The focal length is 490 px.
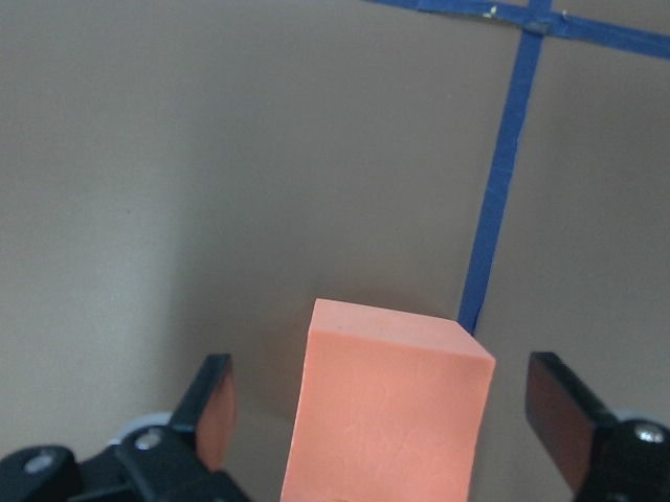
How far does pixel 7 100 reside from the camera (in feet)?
0.689

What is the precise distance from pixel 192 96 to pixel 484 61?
12.5cm

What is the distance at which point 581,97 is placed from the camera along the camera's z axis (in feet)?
0.683

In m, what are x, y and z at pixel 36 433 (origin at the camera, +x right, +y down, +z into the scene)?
(-0.140, 0.084, 0.221)

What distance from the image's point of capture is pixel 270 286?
8.47 inches

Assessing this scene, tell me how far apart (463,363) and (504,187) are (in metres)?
0.089

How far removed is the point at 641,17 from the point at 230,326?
220mm

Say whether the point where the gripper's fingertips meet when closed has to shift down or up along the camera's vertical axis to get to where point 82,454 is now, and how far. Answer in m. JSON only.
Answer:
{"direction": "down", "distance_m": 0.055}

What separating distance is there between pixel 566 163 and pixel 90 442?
0.804 feet

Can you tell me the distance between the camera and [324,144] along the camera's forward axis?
210 millimetres

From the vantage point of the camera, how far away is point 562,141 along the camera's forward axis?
21.0 cm

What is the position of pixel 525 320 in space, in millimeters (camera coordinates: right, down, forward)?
(80, 31, 216)

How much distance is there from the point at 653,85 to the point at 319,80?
142mm

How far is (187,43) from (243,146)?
0.161 feet

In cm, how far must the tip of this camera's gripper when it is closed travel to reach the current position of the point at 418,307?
6.2

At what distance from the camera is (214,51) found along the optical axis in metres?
0.208

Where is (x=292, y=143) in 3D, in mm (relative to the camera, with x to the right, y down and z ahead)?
(-22, -45, 210)

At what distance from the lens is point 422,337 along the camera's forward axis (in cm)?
17.2

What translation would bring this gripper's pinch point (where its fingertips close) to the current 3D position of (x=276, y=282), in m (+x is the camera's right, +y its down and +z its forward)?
(-0.041, -0.024, 0.056)

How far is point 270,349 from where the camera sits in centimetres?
21.7

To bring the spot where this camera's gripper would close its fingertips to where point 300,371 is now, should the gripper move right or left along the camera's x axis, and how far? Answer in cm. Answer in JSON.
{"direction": "left", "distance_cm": 3.0}

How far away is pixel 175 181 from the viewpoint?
212mm
